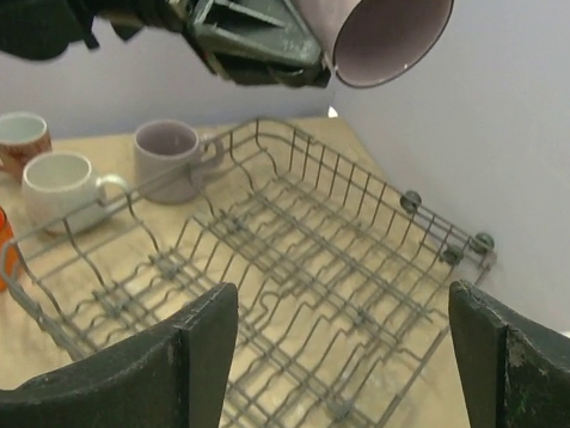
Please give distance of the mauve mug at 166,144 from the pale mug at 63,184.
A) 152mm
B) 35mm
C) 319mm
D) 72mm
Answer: A
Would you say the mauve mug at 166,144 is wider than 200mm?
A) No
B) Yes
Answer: A
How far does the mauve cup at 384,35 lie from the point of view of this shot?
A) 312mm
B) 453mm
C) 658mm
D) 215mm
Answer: A
